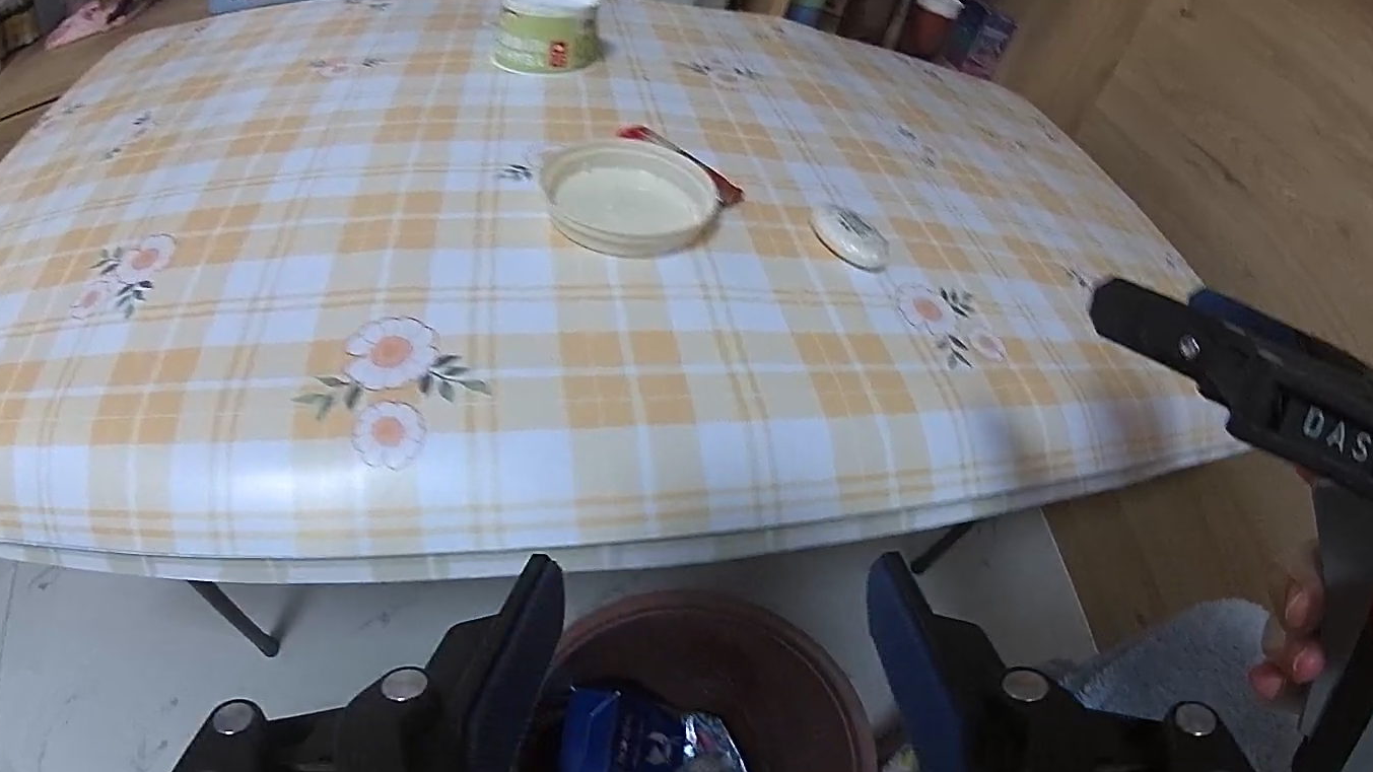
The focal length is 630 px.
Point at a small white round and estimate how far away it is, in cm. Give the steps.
Location: (847, 232)
Opposite edges: (815, 209), (885, 265)
Span in the image = sqrt((885 - 815)**2 + (265 - 209)**2) = 90 px
True span ~ 5.0 cm
Distance = focal length * true span / span in the image = 630 * 5.0 / 90 = 35.0 cm
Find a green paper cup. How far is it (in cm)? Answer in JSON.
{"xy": [549, 22], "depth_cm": 37.5}
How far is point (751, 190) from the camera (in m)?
0.36
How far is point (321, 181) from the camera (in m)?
0.28
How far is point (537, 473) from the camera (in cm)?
21.6
